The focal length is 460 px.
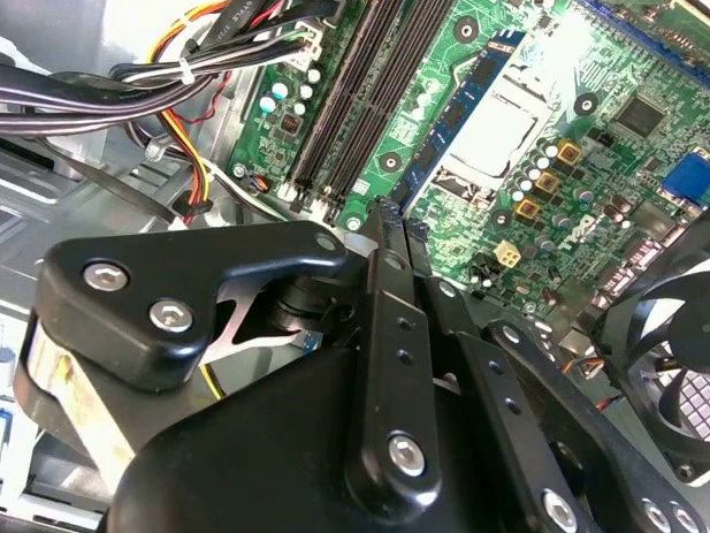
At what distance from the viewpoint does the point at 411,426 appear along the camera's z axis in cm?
6.8

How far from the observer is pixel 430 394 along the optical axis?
0.253 ft

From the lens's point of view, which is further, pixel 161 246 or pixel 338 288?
pixel 338 288

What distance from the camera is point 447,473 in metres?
0.07

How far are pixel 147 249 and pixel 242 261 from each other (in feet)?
0.06

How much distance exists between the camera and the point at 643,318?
0.741 ft

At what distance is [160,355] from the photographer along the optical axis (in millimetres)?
68

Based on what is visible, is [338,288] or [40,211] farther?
[40,211]

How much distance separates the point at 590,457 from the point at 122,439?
86mm

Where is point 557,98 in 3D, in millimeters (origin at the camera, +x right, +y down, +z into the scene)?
(104, -86, 232)

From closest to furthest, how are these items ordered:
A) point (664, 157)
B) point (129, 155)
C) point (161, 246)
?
point (161, 246) < point (129, 155) < point (664, 157)

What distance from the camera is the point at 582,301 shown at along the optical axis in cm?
28.8

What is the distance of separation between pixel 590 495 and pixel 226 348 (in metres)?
0.08

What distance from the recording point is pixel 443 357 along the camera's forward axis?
0.334ft

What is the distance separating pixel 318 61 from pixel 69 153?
116 mm

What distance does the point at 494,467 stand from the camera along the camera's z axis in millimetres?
72

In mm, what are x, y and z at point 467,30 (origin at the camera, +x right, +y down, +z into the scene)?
(54, -113, 216)

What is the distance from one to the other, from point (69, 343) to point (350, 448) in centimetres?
4.7

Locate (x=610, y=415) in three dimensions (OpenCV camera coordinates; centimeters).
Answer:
(13.5, 7.9, 24.0)

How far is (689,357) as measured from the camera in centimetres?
19.2

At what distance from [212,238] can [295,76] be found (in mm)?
156

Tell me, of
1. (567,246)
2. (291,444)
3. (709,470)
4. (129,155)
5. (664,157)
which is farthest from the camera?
(567,246)

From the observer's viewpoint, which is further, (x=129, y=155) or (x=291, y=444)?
(x=129, y=155)
